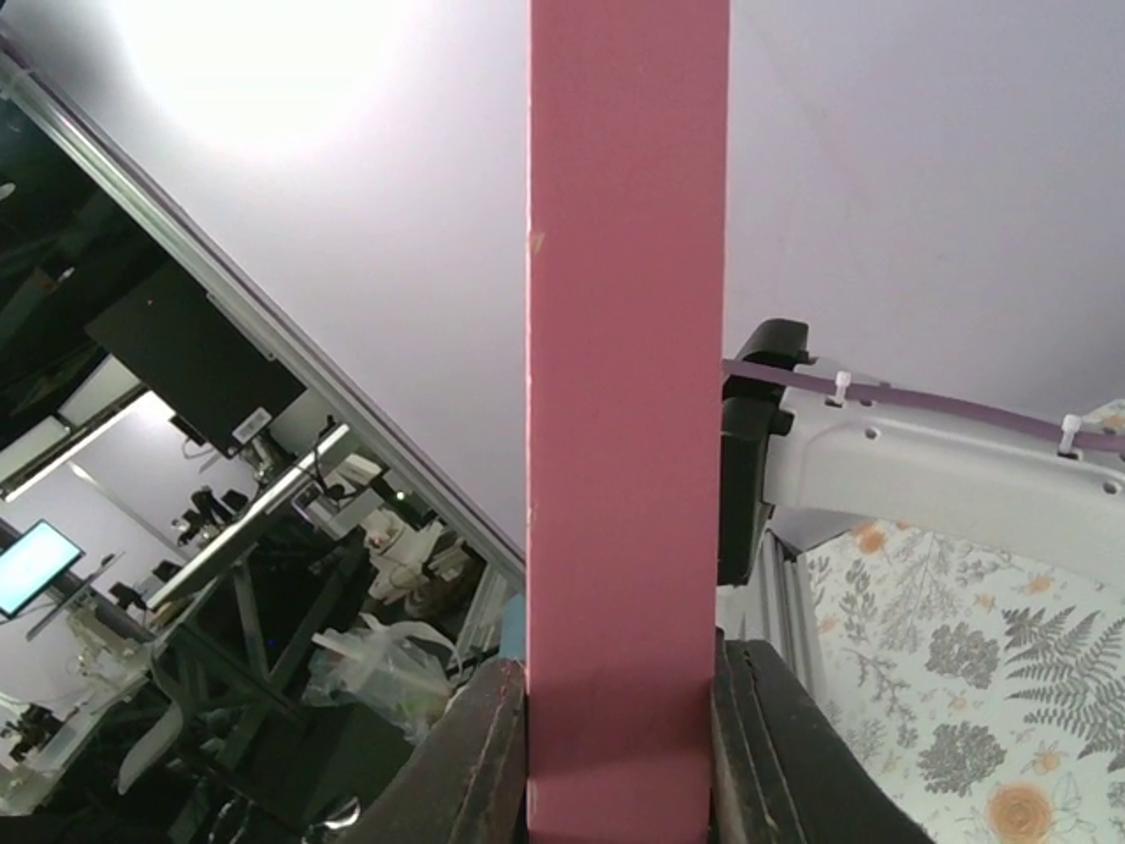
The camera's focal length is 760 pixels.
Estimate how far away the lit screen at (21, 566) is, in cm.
289.1
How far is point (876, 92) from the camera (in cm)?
65.2
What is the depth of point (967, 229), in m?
0.70
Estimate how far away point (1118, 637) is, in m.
0.54
